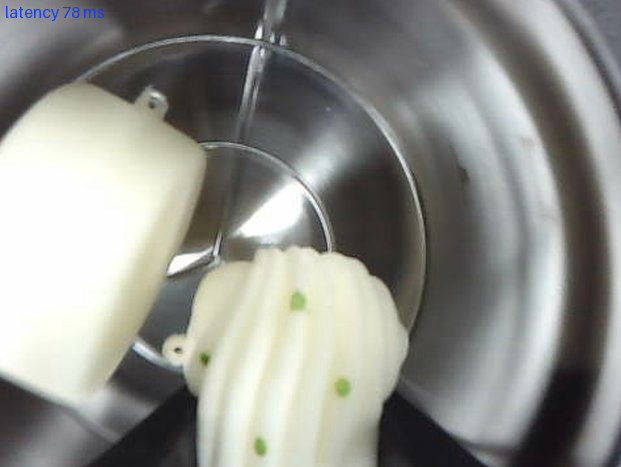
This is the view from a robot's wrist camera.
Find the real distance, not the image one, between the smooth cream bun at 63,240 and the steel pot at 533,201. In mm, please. About 89 millimetres
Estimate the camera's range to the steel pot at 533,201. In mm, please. About 117 millimetres
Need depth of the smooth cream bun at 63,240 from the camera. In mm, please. About 104 millimetres
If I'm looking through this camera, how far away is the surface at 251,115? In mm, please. About 131 millimetres
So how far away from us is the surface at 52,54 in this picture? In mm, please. About 112 millimetres
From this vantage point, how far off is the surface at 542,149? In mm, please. About 115 millimetres
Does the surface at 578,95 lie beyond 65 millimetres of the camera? Yes
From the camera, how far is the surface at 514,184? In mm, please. About 118 millimetres
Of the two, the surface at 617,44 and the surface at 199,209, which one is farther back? The surface at 617,44
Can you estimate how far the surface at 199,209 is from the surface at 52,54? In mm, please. About 43 millimetres
